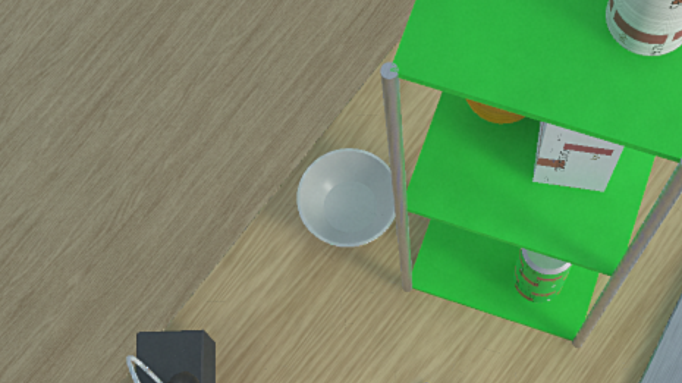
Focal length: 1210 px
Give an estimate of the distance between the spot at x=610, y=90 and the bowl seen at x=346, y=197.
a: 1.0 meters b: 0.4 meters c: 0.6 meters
c

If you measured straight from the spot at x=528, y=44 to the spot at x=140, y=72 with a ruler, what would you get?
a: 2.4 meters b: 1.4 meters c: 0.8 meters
b

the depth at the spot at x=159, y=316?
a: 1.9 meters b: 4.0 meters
a

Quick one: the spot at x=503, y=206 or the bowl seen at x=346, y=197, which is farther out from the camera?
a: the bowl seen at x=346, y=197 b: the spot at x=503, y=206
a

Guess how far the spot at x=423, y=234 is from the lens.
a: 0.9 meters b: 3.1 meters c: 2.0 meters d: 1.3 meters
d

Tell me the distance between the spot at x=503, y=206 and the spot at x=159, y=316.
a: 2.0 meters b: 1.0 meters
b

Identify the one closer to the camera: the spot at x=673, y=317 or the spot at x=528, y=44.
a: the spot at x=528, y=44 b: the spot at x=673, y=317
a

